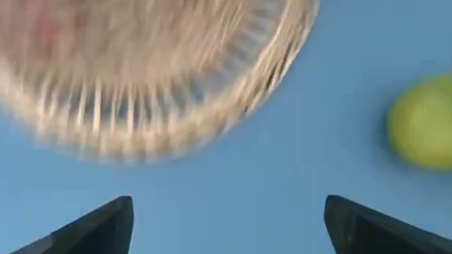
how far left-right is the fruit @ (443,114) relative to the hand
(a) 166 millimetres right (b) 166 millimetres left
(a)
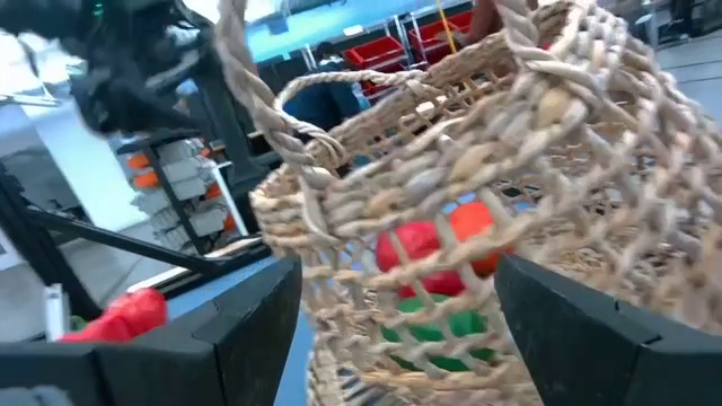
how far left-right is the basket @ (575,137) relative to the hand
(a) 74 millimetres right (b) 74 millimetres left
(a)
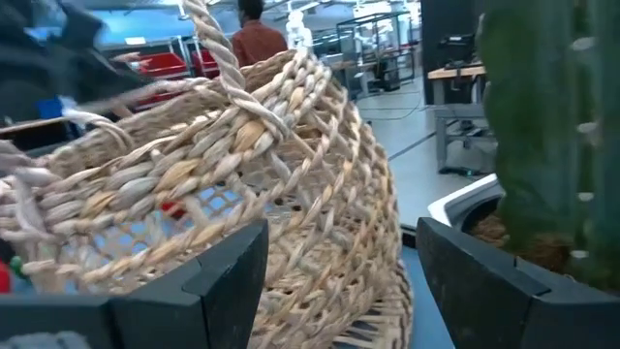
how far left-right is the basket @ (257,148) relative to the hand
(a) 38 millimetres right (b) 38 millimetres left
(b)
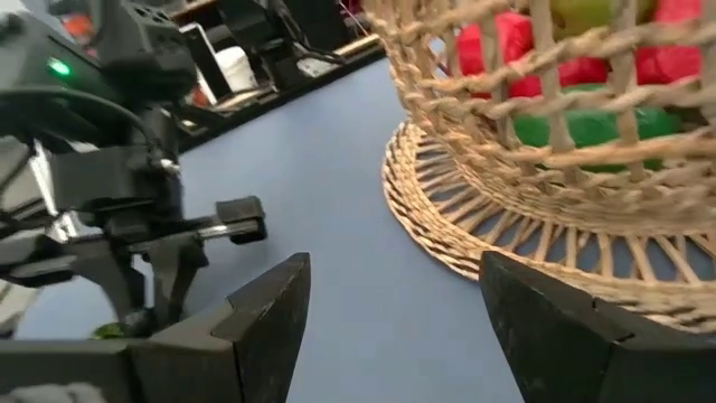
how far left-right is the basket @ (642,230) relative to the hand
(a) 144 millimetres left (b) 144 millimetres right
(b)
